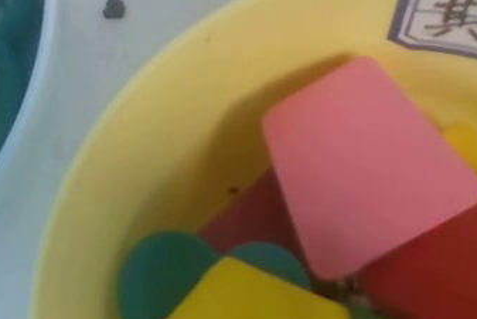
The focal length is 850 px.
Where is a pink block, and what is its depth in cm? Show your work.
Location: (370, 177)
Edges: (314, 83), (405, 242)
Apparent size = sqrt((405 - 314)^2 + (242 - 83)^2) = 183 px
Physical size: about 3.3 cm
Distance from the camera = focal length * physical size / apparent size = 850 * 3.3 / 183 = 15.3 cm
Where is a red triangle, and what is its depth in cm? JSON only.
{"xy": [472, 284], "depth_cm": 15.0}
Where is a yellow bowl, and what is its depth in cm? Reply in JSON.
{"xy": [171, 146], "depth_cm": 16.0}
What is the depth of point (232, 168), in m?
0.176
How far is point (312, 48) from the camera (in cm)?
15.4
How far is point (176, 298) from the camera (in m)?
0.158
